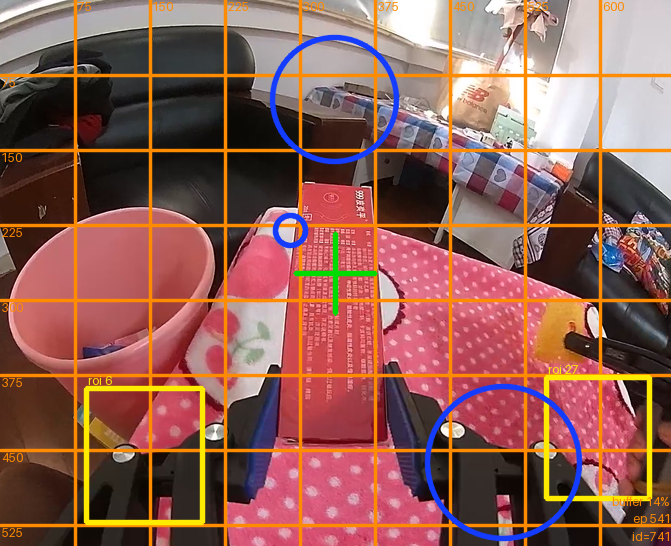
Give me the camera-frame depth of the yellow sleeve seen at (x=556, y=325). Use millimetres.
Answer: Approximately 274mm
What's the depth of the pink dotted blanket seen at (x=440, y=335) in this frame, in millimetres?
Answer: Approximately 302mm
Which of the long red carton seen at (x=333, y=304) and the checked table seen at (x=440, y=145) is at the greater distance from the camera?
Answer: The checked table
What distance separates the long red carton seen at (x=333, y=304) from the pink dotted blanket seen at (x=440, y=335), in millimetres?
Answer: Approximately 208mm
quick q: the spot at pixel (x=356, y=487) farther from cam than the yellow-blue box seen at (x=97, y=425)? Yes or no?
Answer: No
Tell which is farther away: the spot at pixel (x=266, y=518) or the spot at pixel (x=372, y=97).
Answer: The spot at pixel (x=372, y=97)
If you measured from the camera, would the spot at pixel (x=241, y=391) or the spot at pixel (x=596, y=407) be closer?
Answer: The spot at pixel (x=241, y=391)
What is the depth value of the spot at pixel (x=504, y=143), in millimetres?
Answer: Approximately 1280mm
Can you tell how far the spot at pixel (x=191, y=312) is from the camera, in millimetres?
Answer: Approximately 228mm
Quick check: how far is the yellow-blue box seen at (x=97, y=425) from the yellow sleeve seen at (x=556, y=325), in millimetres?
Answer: Approximately 600mm
